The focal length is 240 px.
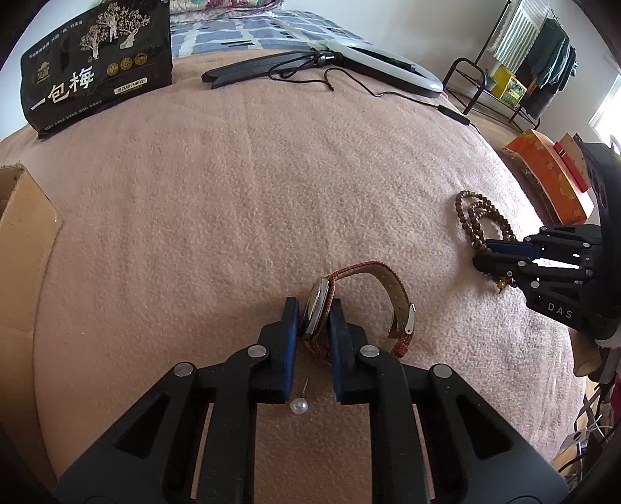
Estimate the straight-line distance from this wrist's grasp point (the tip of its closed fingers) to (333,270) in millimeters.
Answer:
25

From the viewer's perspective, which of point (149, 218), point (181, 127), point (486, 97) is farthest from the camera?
point (486, 97)

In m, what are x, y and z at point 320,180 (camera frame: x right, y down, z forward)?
(0.006, -0.047, 0.172)

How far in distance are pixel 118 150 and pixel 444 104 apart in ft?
1.65

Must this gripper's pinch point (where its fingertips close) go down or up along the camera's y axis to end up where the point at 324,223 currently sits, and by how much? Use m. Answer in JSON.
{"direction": "up", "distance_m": 0.049}

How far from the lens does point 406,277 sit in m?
0.15

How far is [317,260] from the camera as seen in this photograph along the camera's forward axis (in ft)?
0.46

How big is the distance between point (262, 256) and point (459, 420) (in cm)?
12.2

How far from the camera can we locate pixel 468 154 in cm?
25.7

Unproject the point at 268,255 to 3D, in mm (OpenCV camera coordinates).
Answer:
(-25, 6, 136)

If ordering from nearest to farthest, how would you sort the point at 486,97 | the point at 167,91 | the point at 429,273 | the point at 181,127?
the point at 429,273 → the point at 181,127 → the point at 167,91 → the point at 486,97

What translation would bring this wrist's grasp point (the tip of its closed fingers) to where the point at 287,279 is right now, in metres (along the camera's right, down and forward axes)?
(-0.013, -0.016, 0.001)

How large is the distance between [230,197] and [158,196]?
5.4cm

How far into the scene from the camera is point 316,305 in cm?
10.4

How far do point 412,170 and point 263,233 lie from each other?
0.499 ft

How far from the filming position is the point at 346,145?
0.20m

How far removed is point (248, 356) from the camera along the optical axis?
0.07m

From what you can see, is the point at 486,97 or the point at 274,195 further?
the point at 486,97

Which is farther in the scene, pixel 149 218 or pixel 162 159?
pixel 162 159

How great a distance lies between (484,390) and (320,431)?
125 mm

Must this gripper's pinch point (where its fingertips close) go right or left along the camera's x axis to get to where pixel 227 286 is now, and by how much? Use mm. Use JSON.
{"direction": "left", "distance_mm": 45}

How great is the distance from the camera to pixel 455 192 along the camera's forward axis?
0.20 metres

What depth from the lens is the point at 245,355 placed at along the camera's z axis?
0.07m

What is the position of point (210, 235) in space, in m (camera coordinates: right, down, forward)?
(-0.060, -0.005, 0.134)

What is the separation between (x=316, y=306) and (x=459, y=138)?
33.0cm

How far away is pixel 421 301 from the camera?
0.463ft
